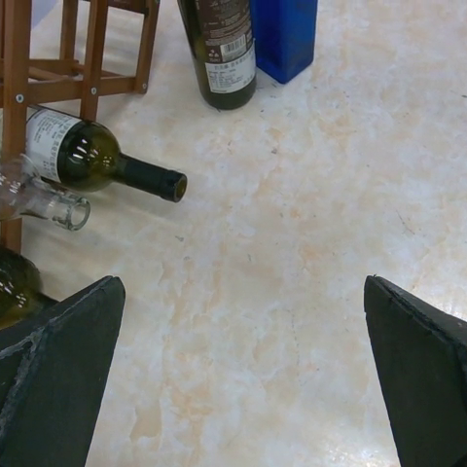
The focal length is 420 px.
Counting only the direction the gripper points, the green wine bottle at (72, 146) is ahead of the jaw tips by 24.5cm.
Relative to the jaws, the side-to-side position of the blue bottle at (287, 24) is 5.2cm to the right.
The green wine bottle at (72, 146) is positioned to the gripper's left.
Lining my fingers up with the brown label at (235, 39) takes a sideways move of 0.7cm to the left.
Only counting the approach direction, the brown label at (235, 39) is forward of the fingertip plane by 36.6cm.
